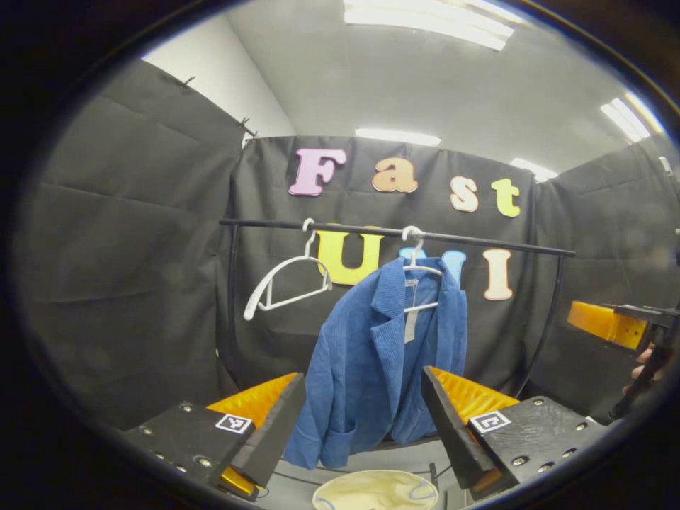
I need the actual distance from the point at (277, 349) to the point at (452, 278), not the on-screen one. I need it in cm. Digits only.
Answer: 101.2
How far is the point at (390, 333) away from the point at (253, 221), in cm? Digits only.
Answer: 44.7
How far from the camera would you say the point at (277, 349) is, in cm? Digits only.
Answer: 110.4
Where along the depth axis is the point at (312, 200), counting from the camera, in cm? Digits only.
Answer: 113.0
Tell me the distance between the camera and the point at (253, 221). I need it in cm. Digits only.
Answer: 55.7
